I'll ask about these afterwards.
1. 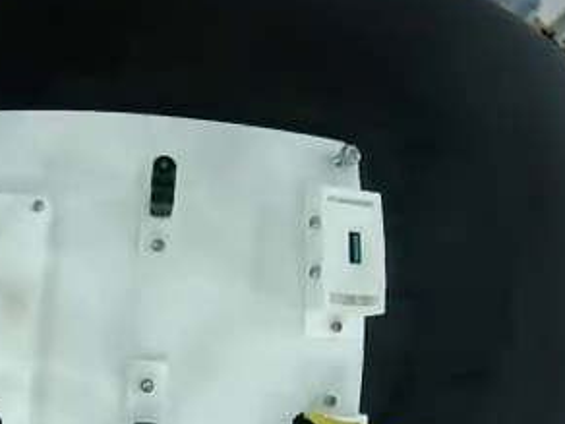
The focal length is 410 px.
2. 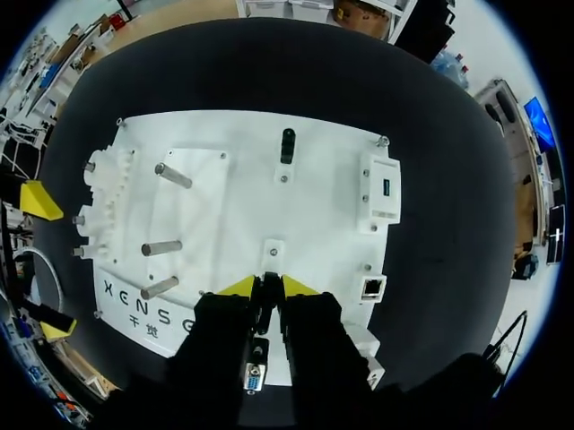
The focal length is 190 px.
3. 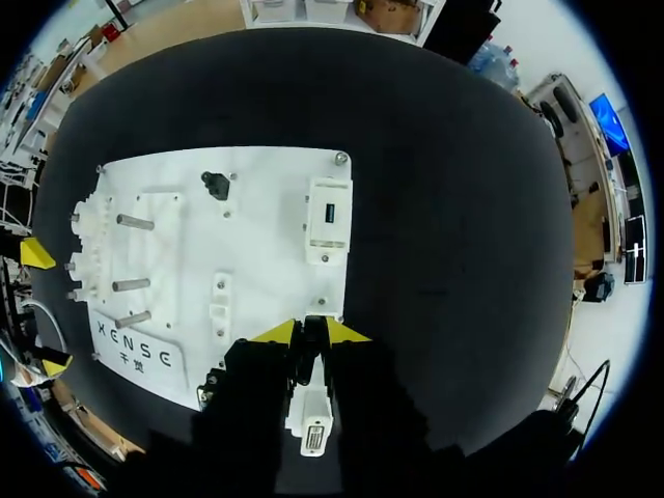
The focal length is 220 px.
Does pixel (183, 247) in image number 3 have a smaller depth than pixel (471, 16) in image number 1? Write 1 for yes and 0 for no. 1
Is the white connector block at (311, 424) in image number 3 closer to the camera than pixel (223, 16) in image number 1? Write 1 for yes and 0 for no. 1
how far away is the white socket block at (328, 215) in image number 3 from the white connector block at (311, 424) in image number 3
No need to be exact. Roughly 13 cm.
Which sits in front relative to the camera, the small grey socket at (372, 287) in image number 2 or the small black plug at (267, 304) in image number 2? The small black plug.
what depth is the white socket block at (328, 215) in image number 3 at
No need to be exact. Roughly 14 cm.
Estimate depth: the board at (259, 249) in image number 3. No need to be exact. Roughly 16 cm.
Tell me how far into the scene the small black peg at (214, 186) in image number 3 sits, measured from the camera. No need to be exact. Roughly 13 cm.
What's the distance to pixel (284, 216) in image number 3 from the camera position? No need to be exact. Roughly 16 cm.
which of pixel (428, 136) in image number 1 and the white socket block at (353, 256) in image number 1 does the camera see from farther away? Pixel (428, 136) in image number 1.
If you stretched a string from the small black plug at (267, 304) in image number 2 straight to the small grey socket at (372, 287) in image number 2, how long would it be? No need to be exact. Roughly 8 cm.
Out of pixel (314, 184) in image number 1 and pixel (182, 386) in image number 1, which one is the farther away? Pixel (314, 184) in image number 1.
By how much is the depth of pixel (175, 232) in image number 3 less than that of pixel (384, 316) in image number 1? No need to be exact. 3 cm.
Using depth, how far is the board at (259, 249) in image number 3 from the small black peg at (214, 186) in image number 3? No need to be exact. Roughly 6 cm.
